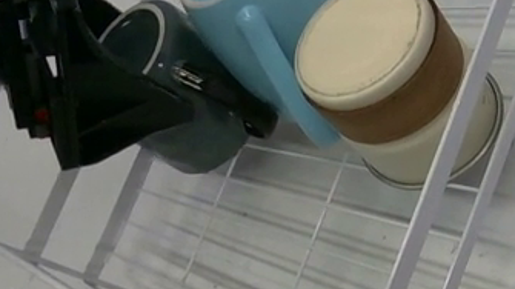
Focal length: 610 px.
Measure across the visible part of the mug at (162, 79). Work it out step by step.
Real size ~ 11.5 cm
Edge pixels: (111, 25), (232, 154)
Size in pixels = sqrt((232 - 111)**2 + (154 - 25)**2) = 177 px
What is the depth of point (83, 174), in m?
0.593
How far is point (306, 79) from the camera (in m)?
0.270
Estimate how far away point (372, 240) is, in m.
0.371
